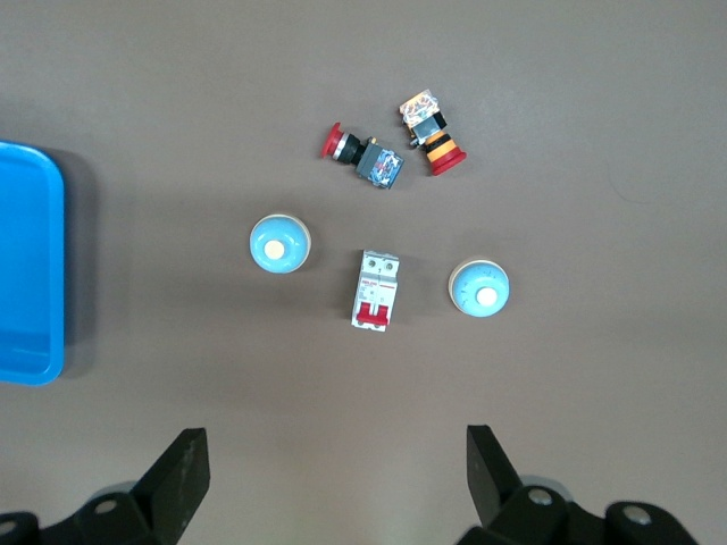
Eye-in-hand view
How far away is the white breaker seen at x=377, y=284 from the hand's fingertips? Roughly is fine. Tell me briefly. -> 268 mm from the fingertips.
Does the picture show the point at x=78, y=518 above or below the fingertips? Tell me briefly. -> In the picture, the point at x=78, y=518 is below the fingertips.
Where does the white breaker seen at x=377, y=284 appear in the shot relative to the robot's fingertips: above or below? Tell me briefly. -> The white breaker seen at x=377, y=284 appears above the robot's fingertips in the shot.
